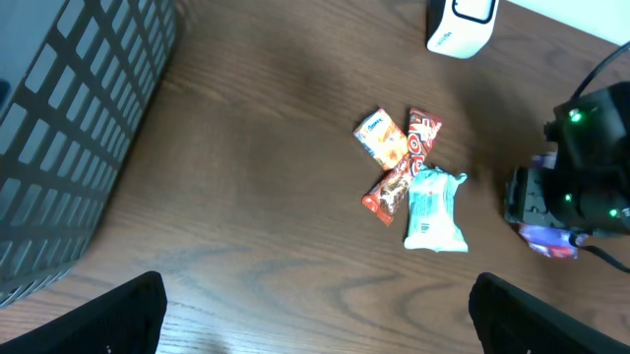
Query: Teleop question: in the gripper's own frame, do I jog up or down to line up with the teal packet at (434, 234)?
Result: Down
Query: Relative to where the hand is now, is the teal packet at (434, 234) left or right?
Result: Right
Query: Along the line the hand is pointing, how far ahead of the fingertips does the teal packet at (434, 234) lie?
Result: Approximately 0.283 metres
